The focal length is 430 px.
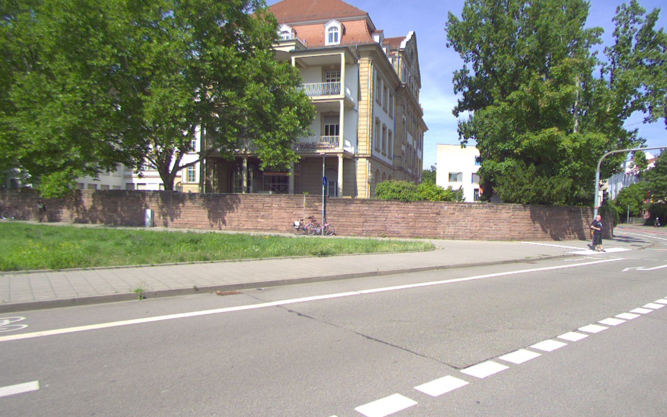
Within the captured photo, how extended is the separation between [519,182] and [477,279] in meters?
17.5

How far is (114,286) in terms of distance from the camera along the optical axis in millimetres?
8287

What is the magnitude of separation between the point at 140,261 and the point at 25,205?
97.8 feet

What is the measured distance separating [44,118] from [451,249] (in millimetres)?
22391

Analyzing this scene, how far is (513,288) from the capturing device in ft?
30.5

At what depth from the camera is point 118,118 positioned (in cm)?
2717

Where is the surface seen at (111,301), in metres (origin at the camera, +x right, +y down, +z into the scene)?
(-3.88, 1.57, 7.67)

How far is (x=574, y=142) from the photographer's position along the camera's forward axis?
968 inches

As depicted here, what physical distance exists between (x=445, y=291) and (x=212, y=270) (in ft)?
18.2

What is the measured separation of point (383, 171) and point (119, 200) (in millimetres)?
23426

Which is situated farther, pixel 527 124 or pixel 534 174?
pixel 527 124

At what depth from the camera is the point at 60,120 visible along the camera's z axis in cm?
2415

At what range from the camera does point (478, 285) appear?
31.8ft

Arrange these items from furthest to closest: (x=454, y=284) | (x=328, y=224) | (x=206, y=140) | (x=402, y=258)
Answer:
1. (x=206, y=140)
2. (x=328, y=224)
3. (x=402, y=258)
4. (x=454, y=284)

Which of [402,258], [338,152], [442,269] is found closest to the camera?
[442,269]

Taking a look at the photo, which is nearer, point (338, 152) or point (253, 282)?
point (253, 282)

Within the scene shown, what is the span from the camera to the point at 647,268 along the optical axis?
1321 cm

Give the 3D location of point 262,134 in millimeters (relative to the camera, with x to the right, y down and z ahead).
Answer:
(-4254, -4280, 26167)

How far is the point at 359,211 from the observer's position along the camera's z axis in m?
25.1

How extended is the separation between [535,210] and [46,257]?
25.9 m

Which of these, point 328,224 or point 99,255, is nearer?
point 99,255

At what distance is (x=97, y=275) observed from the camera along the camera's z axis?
9.35 meters

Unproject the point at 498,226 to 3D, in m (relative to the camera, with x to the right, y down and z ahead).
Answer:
(10.35, 1.07, 26.03)
